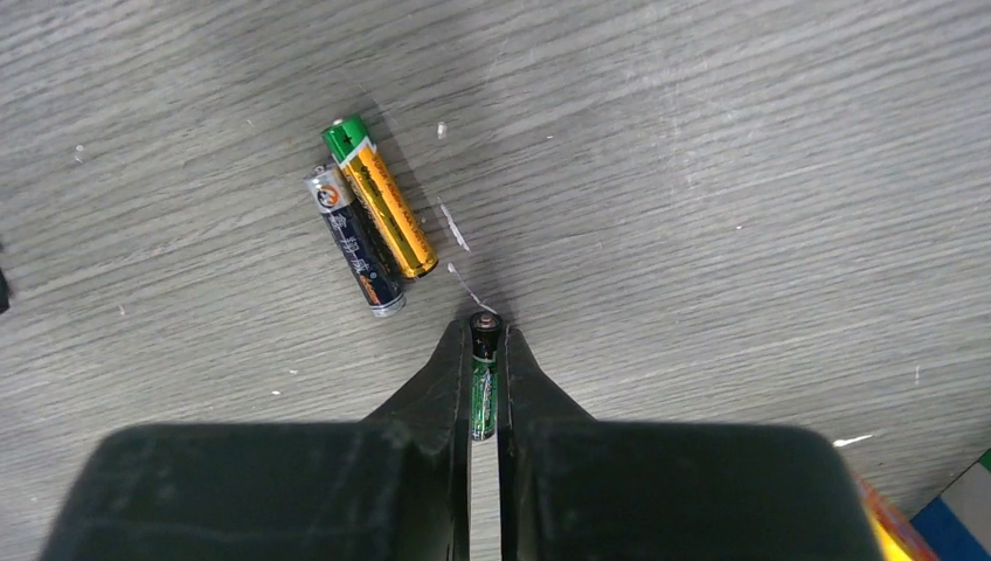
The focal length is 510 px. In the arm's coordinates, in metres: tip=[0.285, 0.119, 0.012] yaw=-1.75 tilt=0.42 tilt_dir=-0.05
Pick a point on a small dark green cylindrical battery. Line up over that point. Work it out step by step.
Small dark green cylindrical battery: at (486, 321)
Where the gripper would land: (488, 333)
Error right in the picture ≈ 0.000 m
Error up in the picture ≈ 0.009 m
Picture right, in the arm's axes = (cos(yaw), sin(yaw)) = (cos(-1.75), sin(-1.75)) = (-0.178, -0.984)
Picture up, in the arm's axes = (-sin(yaw), cos(yaw)) = (0.984, -0.178)
Move = error right * picture right + error up * picture up = 0.000 * (-0.178, -0.984) + 0.009 * (0.984, -0.178) = (0.009, -0.002) m
New position = tip + move = (0.285, 0.119) + (0.009, -0.002) = (0.294, 0.117) m
Length of the move = sqrt(0.009^2 + (-0.002)^2) = 0.009 m
Lined up to begin with (within 0.02 m)? 0.009 < 0.02, so yes
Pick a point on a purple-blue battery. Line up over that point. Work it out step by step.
Purple-blue battery: at (341, 210)
Where the gripper would land: (488, 333)
Error right in the picture ≈ -0.036 m
Error up in the picture ≈ 0.041 m
Picture right, in the arm's axes = (cos(yaw), sin(yaw)) = (cos(-1.75), sin(-1.75)) = (-0.178, -0.984)
Picture up, in the arm's axes = (-sin(yaw), cos(yaw)) = (0.984, -0.178)
Move = error right * picture right + error up * picture up = -0.036 * (-0.178, -0.984) + 0.041 * (0.984, -0.178) = (0.047, 0.028) m
New position = tip + move = (0.285, 0.119) + (0.047, 0.028) = (0.332, 0.147) m
Length of the move = sqrt(0.047^2 + 0.028^2) = 0.055 m
Lined up to begin with (within 0.02 m)? 0.055 >= 0.02, so no
